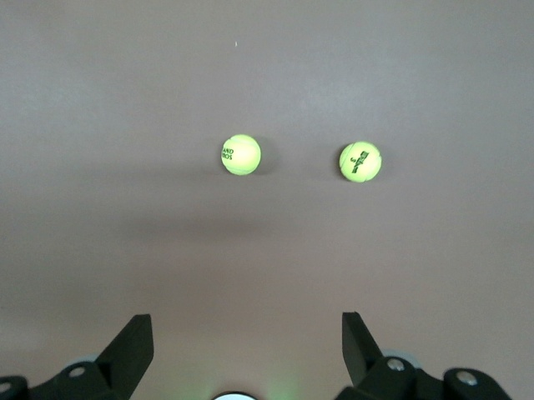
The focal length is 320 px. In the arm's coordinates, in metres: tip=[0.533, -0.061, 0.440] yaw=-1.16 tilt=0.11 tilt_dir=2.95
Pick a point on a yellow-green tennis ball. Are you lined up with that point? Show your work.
Yellow-green tennis ball: pixel (242, 153)
Spot straight below the gripper: (275, 184)
Error right in the picture ≈ -0.051 m
Error up in the picture ≈ 0.060 m
Picture right, in the arm's axes = (cos(yaw), sin(yaw)) = (cos(-1.16), sin(-1.16)) = (0.399, -0.917)
Picture up, in the arm's axes = (-sin(yaw), cos(yaw)) = (0.917, 0.399)
Move = error right * picture right + error up * picture up = -0.051 * (0.399, -0.917) + 0.060 * (0.917, 0.399) = (0.035, 0.071) m
New position = tip + move = (0.533, -0.061) + (0.035, 0.071) = (0.568, 0.010) m
Distance to move = sqrt(0.035^2 + 0.071^2) = 0.079 m
Lined up (within 0.02 m)? 0.079 >= 0.02, so no
